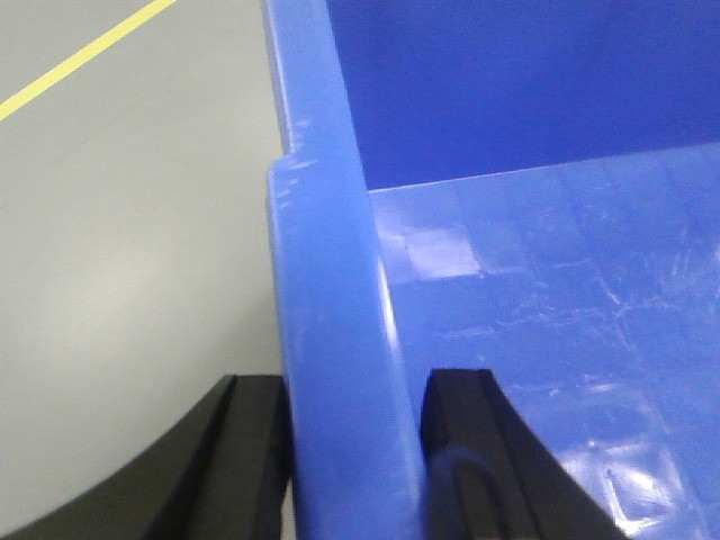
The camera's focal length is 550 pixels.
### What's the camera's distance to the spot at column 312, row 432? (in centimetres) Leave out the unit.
9.2

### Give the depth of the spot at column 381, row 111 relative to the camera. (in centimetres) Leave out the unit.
25.8

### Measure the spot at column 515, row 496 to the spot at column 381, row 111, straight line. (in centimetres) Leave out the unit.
20.7

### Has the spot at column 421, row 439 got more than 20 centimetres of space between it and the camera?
No

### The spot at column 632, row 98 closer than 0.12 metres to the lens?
No

